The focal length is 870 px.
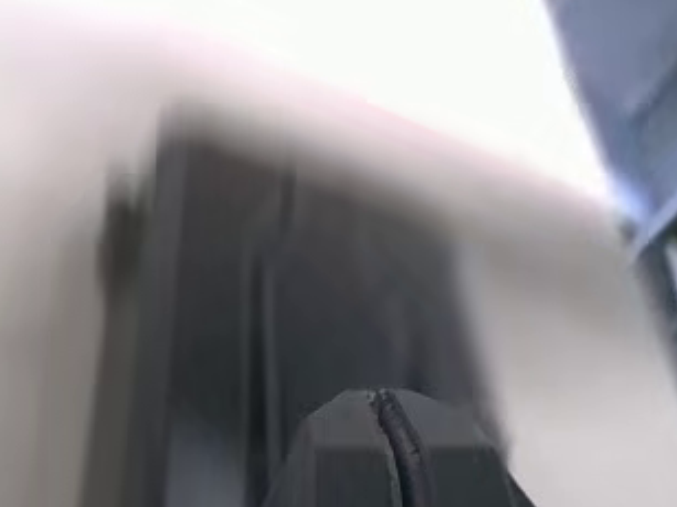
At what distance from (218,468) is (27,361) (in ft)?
0.146

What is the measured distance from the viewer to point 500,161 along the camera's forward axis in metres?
0.357

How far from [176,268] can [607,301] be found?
0.620 ft

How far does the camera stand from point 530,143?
387mm

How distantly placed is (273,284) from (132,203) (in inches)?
1.60

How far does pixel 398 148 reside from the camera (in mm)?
318

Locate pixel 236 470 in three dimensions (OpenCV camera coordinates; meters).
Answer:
(-0.019, 0.040, 0.157)

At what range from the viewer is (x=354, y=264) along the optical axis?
0.747ft

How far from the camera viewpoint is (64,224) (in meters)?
0.195

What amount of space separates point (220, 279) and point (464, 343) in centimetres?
7.4

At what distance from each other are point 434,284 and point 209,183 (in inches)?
2.66

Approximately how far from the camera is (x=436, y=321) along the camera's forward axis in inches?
9.05

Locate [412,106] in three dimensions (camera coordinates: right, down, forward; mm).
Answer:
(28, -57, 349)

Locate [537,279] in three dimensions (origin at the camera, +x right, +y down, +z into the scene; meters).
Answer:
(0.068, 0.009, 0.303)

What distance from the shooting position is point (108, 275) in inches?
7.51

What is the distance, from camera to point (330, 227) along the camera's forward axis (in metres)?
0.232

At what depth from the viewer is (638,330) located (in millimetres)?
318
